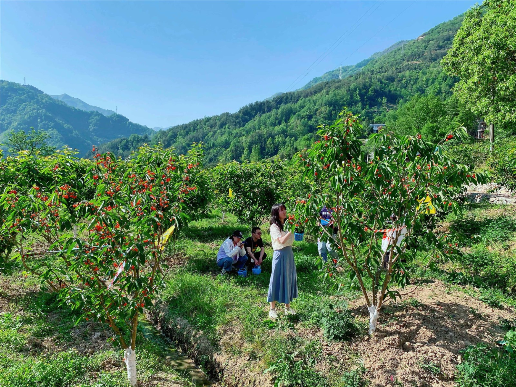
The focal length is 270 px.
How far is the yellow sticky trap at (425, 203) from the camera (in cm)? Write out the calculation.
Edge pixels: (416, 209), (435, 209)
Actual size: about 20.7 cm
Size in the image = 435 - 416 = 19 px
Depth = focal length * actual size / size in the image = 270 * 20.7 / 19 = 294.2 cm
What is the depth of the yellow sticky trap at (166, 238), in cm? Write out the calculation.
Edge pixels: (174, 224), (159, 249)
Actual size: about 30.2 cm
Size in the image = sqrt((174 - 159)^2 + (249 - 224)^2) = 29 px
Depth = focal length * actual size / size in the image = 270 * 30.2 / 29 = 281.2 cm
